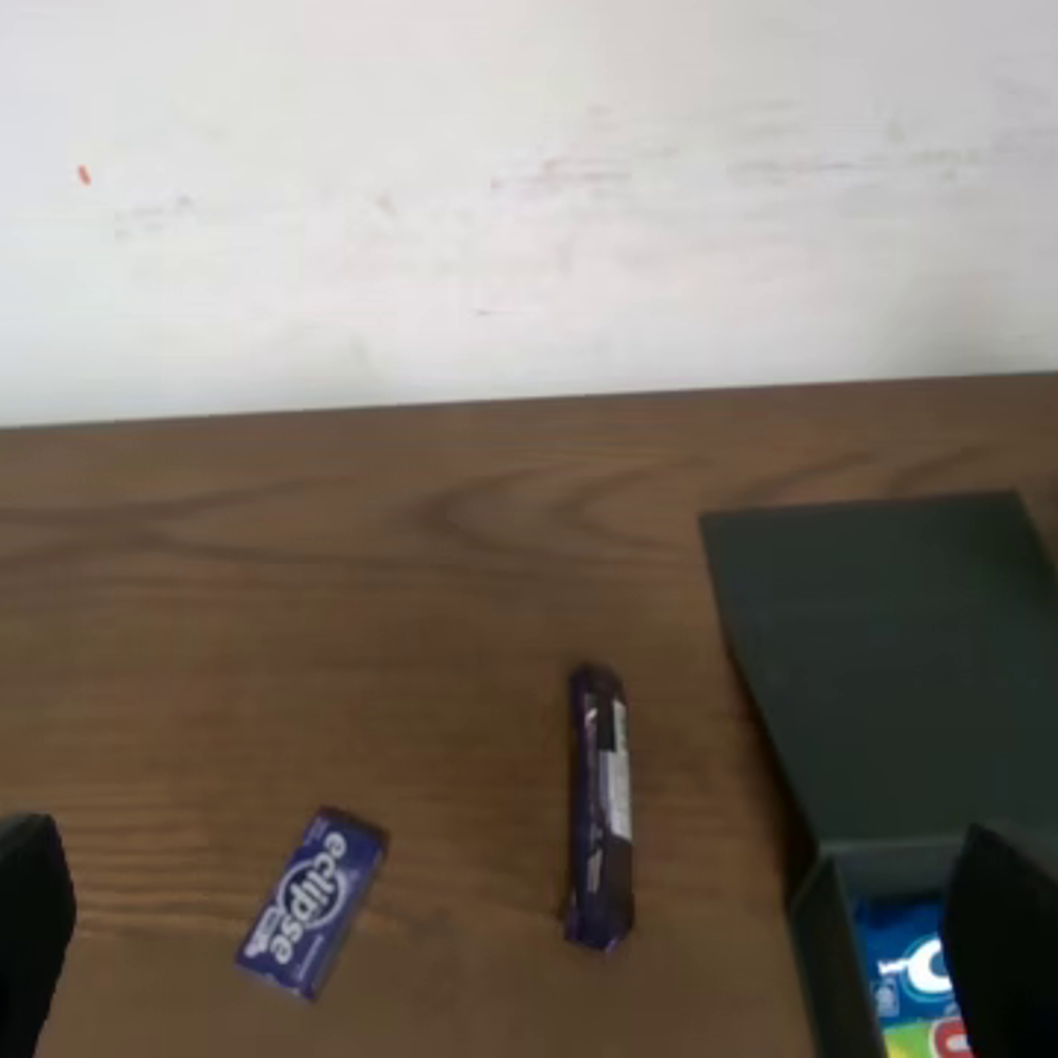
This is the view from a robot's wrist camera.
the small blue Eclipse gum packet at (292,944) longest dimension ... 3.1 in
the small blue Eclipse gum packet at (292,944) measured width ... 1.5 in
